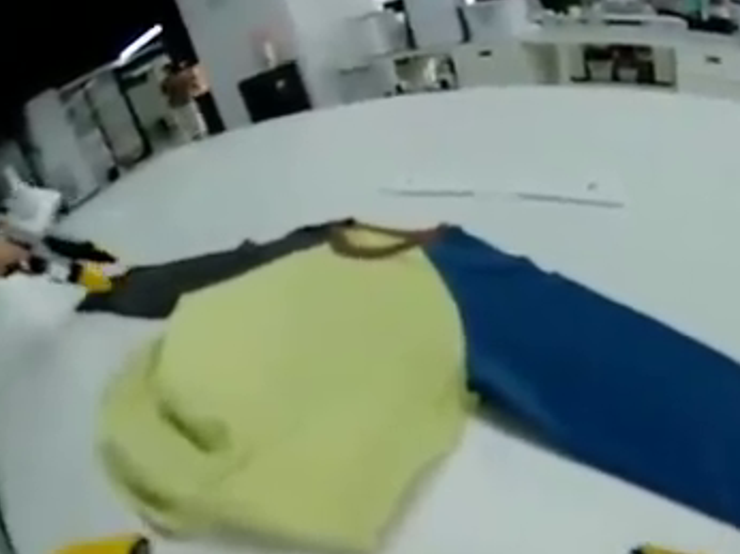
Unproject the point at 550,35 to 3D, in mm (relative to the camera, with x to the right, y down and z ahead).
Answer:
(948, -1342, 2053)

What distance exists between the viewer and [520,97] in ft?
2.902

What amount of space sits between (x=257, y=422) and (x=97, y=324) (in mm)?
389

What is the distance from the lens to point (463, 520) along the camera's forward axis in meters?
0.201

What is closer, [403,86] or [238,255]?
[238,255]

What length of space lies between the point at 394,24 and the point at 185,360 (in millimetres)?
2672

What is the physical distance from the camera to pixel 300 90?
2673 mm

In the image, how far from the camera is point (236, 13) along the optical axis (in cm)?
260.3

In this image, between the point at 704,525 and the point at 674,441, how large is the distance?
0.053 meters

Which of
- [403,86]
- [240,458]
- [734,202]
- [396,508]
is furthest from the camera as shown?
[403,86]

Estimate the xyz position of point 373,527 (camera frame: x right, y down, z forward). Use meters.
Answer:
(0.001, 0.127, 0.205)

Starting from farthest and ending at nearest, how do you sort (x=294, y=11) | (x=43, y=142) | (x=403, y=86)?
1. (x=43, y=142)
2. (x=403, y=86)
3. (x=294, y=11)

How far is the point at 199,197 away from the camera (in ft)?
2.855

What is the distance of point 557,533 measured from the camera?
17.9cm

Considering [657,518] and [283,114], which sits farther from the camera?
[283,114]

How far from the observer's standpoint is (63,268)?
53.0cm

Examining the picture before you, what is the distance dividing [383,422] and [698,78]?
2284 mm

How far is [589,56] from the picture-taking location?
3.871 metres

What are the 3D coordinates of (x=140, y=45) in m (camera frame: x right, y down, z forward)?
(-3.010, -3.168, 4.865)

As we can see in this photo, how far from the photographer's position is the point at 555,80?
2576 millimetres

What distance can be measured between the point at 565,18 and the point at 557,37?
116.22 inches

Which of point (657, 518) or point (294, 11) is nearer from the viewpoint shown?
point (657, 518)

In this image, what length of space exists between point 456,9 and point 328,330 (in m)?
2.379
